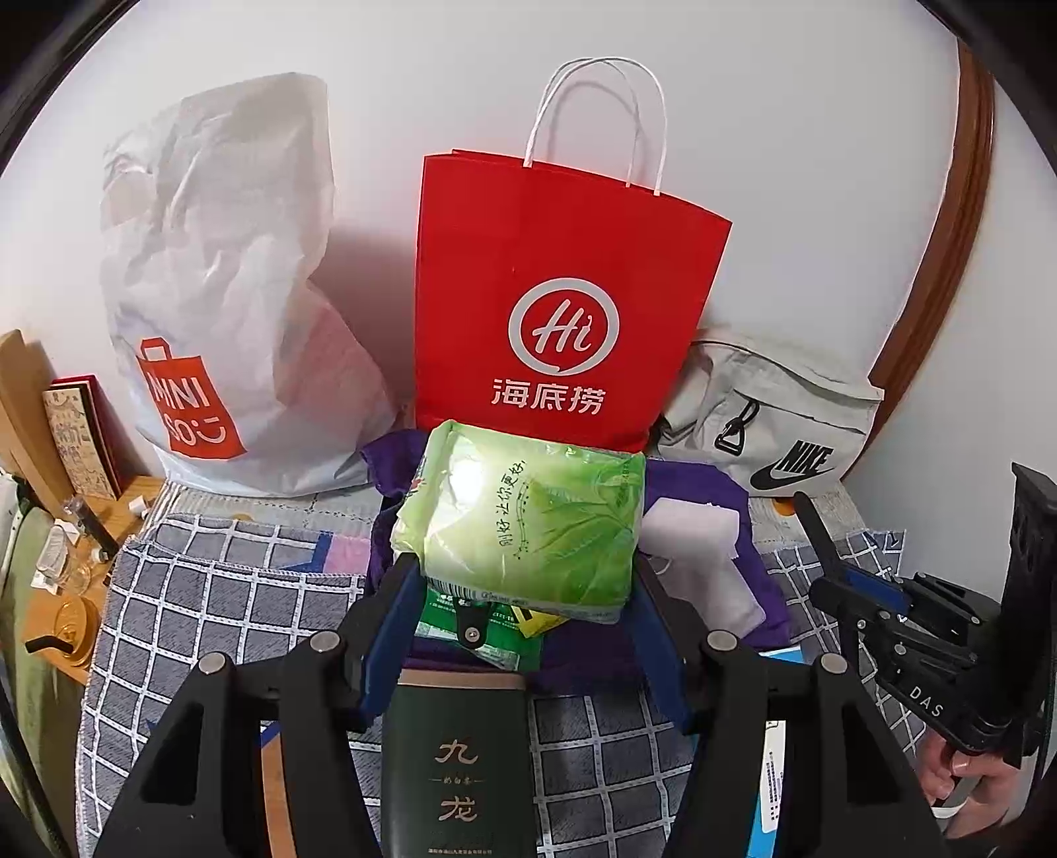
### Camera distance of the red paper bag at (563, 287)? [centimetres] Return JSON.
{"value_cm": 27}

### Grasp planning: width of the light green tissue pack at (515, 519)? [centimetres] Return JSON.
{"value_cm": 7}

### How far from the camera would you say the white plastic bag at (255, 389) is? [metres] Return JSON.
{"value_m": 0.21}

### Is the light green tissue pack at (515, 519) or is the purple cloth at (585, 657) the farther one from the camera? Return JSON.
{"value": "purple cloth"}

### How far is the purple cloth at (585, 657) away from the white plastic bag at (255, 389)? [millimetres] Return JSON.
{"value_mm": 291}

